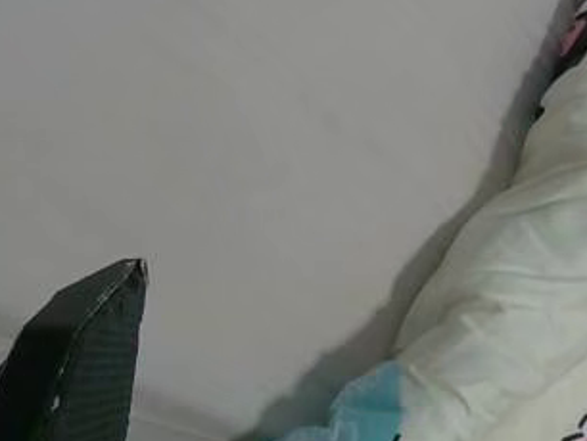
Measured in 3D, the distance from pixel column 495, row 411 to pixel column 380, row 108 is 18.2 cm.
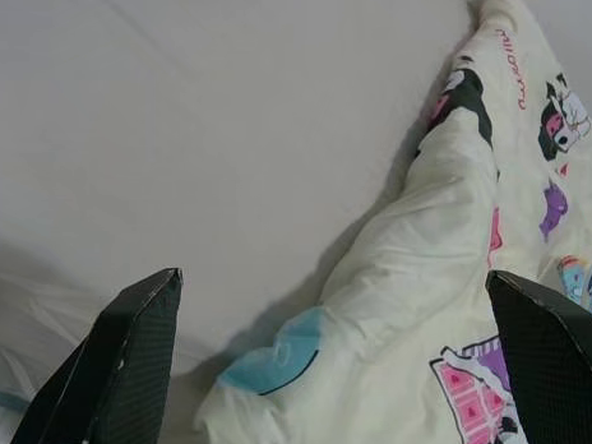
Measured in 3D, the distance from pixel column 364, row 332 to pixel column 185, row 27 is 27.3 cm.
